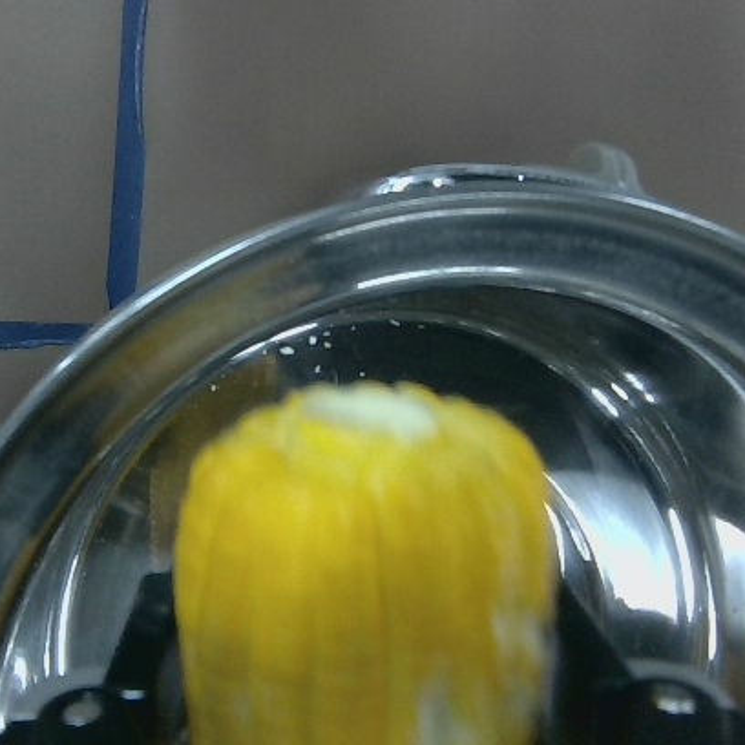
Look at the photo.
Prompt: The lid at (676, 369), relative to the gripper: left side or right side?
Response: right

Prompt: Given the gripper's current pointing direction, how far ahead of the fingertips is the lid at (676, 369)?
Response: 4.8 centimeters

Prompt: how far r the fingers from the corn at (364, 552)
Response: 3.2 centimeters

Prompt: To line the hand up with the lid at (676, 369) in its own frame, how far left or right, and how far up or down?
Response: 8.2 centimeters to the right, 3.8 centimeters up

